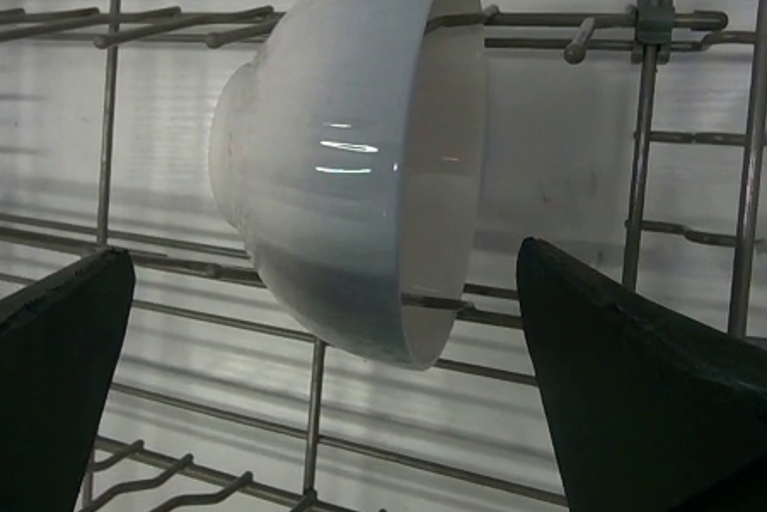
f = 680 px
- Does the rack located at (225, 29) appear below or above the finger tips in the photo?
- The rack located at (225, 29) appears above the finger tips in the photo.
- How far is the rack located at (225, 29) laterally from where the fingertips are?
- Something like 4.9 cm left.
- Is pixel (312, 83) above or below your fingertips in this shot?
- Pixel (312, 83) appears above the fingertips in the shot.
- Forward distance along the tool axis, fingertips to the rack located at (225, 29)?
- 16.4 cm.
